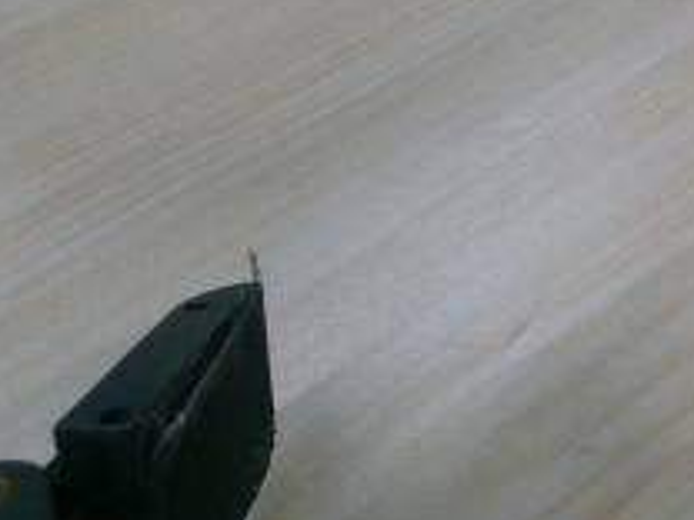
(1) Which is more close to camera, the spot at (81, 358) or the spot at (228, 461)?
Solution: the spot at (228, 461)
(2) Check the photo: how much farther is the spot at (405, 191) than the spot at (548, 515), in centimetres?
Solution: 2.6 centimeters
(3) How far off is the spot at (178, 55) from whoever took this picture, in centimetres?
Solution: 15.4 centimeters
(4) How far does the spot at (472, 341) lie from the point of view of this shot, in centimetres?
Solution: 12.4 centimeters
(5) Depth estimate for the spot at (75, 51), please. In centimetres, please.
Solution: 15.6 centimeters
